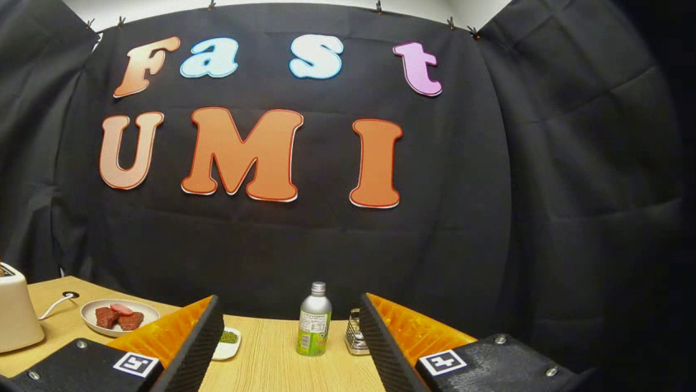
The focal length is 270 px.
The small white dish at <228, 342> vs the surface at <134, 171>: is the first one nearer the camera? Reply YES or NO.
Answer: YES
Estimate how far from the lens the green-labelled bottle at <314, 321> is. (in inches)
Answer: Somewhere near 17.6 inches.
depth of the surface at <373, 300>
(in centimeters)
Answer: I'd say 13.7 centimeters.
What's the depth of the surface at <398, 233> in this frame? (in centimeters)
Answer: Its depth is about 83.5 centimeters.
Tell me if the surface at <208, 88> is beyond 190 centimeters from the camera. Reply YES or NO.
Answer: NO
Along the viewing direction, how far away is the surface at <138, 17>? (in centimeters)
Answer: Estimated at 84.9 centimeters.
